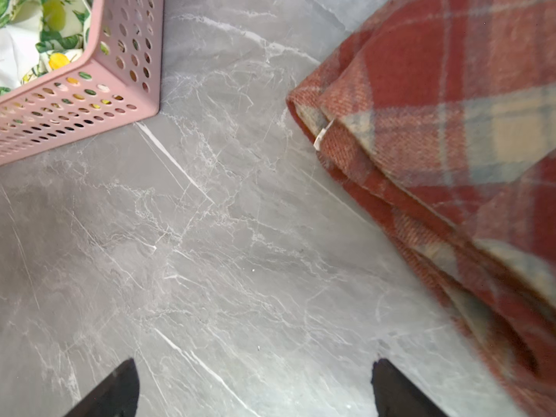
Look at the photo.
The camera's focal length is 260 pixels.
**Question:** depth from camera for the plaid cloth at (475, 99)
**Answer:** Roughly 0.137 m.

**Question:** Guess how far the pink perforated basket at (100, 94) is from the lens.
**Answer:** Roughly 0.225 m.

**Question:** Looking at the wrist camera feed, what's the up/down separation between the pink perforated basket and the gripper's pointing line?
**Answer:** 0.080 m up.

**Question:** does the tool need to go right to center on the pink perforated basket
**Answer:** No.

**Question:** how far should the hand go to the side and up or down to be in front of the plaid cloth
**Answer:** 0.119 m right, 0.081 m up.

